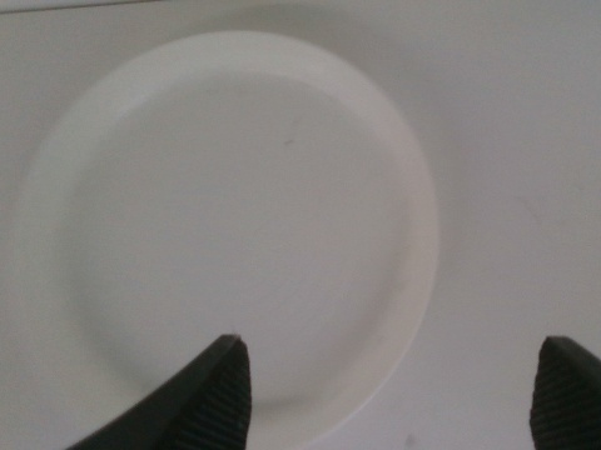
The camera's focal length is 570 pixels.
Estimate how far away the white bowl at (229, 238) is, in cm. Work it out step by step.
Actual span: about 19.8 cm
Opposite edges: (12, 232), (438, 247)
Apparent span = sqrt((438 - 12)^2 + (247 - 232)^2) = 426 px
Distance from the camera = focal length * actual span / apparent span = 570 * 19.8 / 426 = 26.5 cm
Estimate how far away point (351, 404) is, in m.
0.247
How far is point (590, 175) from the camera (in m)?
0.258
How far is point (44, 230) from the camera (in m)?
0.266
